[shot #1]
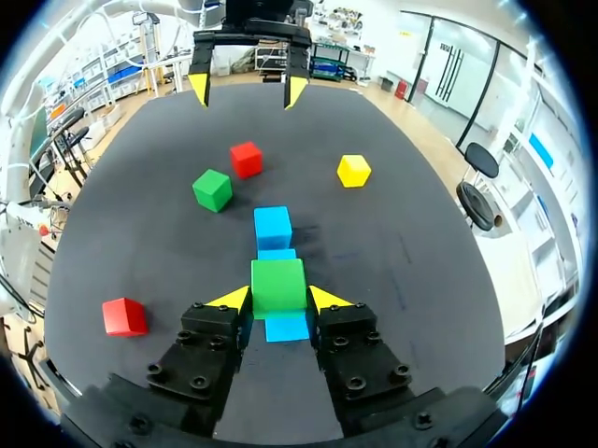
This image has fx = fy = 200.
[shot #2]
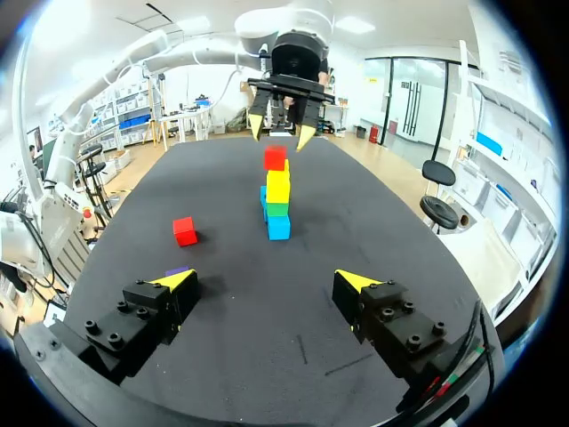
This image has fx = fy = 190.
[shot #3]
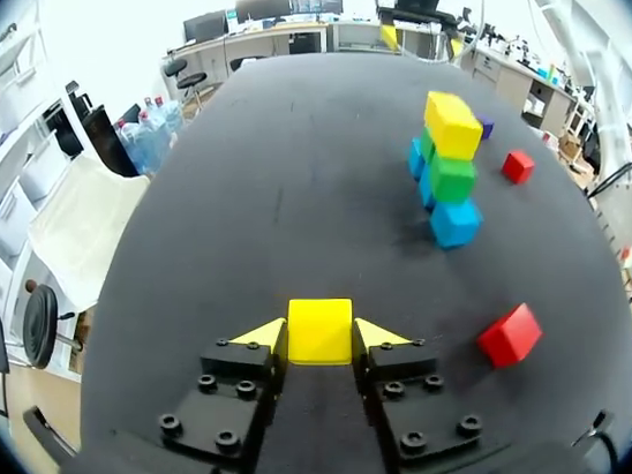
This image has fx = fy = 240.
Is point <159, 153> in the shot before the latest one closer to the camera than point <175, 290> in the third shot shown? no
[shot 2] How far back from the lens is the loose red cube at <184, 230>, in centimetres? 24.6 cm
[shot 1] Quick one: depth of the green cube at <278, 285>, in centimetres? 9.9 cm
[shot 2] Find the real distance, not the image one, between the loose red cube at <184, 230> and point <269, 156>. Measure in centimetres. 16.2 cm
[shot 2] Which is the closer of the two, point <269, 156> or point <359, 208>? point <269, 156>
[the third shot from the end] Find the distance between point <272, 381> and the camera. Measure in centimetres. 11.7 cm
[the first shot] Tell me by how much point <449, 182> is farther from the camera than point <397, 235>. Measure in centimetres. 139.8 cm
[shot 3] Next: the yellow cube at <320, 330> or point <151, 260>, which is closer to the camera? the yellow cube at <320, 330>
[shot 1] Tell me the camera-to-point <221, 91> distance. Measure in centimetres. 42.6 cm
